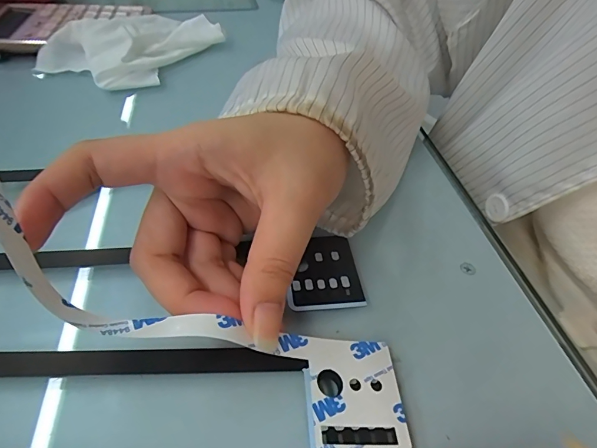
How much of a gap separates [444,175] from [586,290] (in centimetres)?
10.3

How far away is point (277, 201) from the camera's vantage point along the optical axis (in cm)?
15.8

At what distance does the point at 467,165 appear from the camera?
276mm

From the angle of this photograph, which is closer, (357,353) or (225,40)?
(357,353)

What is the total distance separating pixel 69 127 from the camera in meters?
0.383

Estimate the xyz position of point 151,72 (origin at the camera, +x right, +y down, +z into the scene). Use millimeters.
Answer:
(-130, -134, 347)

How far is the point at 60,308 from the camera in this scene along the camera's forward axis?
0.140m

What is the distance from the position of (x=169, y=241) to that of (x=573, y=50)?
0.715 feet

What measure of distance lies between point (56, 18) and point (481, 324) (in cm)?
47.3

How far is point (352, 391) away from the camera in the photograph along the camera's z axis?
16.0cm

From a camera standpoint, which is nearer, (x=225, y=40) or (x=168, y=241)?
(x=168, y=241)

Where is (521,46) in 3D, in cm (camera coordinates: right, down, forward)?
(12.6, -10.1, 23.7)

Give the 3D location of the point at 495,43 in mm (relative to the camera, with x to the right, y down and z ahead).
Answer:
(116, -107, 247)

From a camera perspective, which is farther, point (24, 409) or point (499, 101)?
point (499, 101)

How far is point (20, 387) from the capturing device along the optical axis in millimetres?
155

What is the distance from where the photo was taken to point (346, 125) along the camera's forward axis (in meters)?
0.178

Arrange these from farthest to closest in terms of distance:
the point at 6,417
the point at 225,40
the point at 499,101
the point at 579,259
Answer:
the point at 225,40 → the point at 499,101 → the point at 579,259 → the point at 6,417

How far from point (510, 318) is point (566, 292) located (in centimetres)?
6.0

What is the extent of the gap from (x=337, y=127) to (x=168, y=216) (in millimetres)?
81

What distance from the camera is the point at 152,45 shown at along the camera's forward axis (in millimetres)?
364

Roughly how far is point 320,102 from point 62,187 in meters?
0.109

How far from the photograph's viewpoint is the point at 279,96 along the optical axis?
0.184 metres

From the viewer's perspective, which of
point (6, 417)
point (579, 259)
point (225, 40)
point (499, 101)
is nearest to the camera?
point (6, 417)
